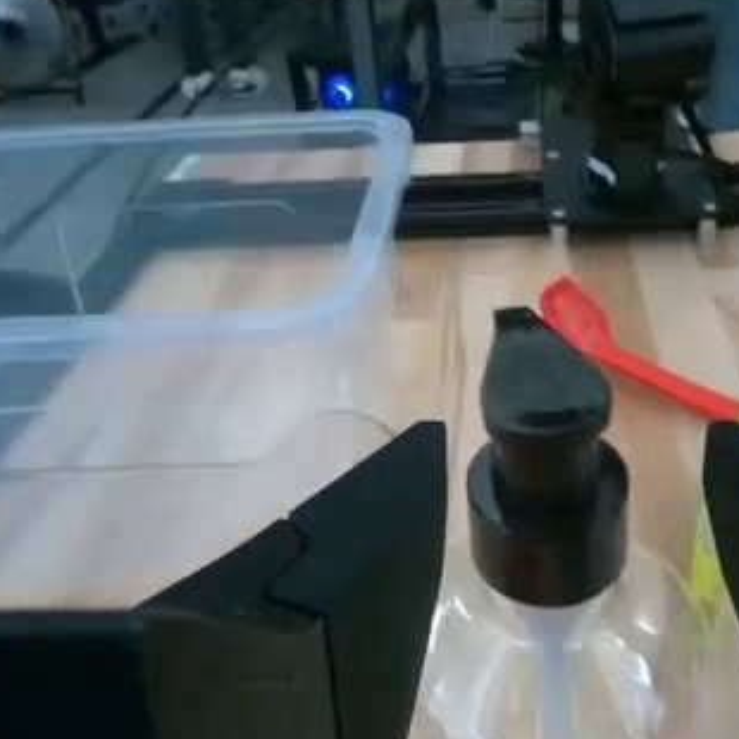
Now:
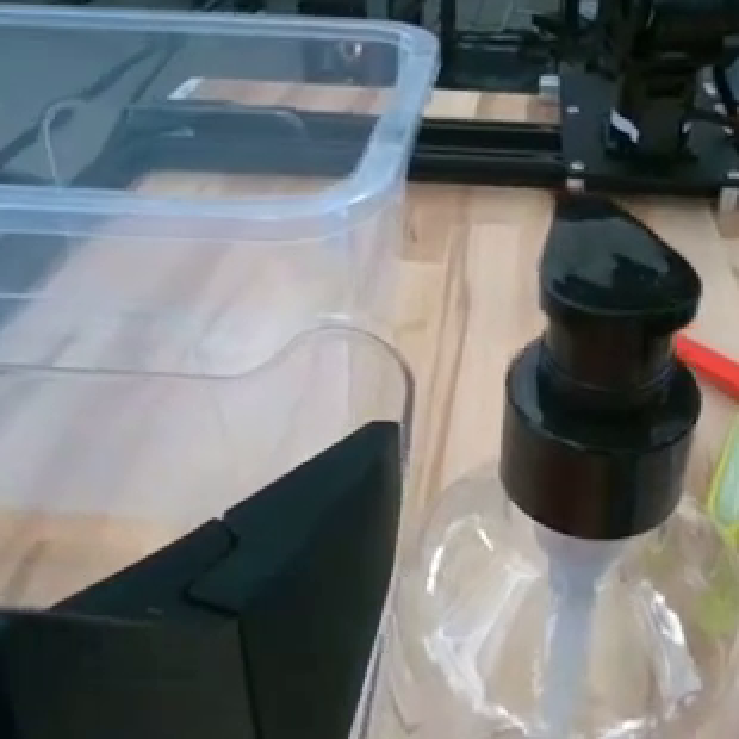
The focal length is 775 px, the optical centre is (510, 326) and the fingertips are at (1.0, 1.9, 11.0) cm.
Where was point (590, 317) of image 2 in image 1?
[522, 435]
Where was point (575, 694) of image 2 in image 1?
[556, 738]
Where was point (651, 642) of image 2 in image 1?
[621, 686]
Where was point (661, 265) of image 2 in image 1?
[578, 381]
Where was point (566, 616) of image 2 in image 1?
[546, 674]
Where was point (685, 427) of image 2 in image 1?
[620, 502]
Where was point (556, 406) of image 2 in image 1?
[510, 503]
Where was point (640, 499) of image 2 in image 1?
[591, 571]
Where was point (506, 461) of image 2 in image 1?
[478, 548]
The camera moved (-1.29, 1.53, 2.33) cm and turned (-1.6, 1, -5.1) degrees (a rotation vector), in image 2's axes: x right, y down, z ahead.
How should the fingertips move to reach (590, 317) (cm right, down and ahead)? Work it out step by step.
Same point in image 1: (522, 435)
Lens distortion: small
With the camera's turn undone = (522, 435) rotated by (1.6, -1, 5.1) degrees = (500, 413)
Parallax in y = 413 - 317 = 96 px
Pixels from centre = 413 - 326 = 87 px
Depth = (focal length × move down - pixels from centre × move ahead) / parallax = (775 × 1.53 - 87 × 2.33) / 96 = (1185.75 - 202.71) / 96 = 983.04 / 96 = 10.2 cm
Right of the camera = (x - centre x) × depth / focal length = (590 - 510) × 10.2 / 775 = 1.1 cm
Down from the camera = (y - centre y) × depth / focal length = (317 - 326) × 10.2 / 775 = -0.1 cm
Offset = (right, down, depth) - fingertips = (1.1, -0.1, 10.2) - (1.0, 1.9, 11.0) = (0.1, -2.0, -0.8) cm
Between the fingers? no
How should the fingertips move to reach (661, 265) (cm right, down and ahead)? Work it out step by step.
Same point in image 1: (578, 381)
Lens distortion: small
With the camera's turn undone = (578, 381) rotated by (1.6, -1, 5.1) degrees = (560, 364)
Parallax in x = 560 - 661 = -101 px
Pixels from centre = 560 - 510 = 50 px
Depth = (focal length × move right - pixels from centre × move ahead) / parallax = (775 × (-1.29) - 50 × 2.33) / (-101) = (-999.75 - 116.5) / (-101) = -1116.25 / (-101) = 11.1 cm
Right of the camera = (x - centre x) × depth / focal length = (661 - 510) × 11.1 / 775 = 2.2 cm
Down from the camera = (y - centre y) × depth / focal length = (265 - 326) × 11.1 / 775 = -0.9 cm
Offset = (right, down, depth) - fingertips = (2.2, -0.9, 11.1) - (1.0, 1.9, 11.0) = (1.2, -2.8, 0.1) cm
Between the fingers? no
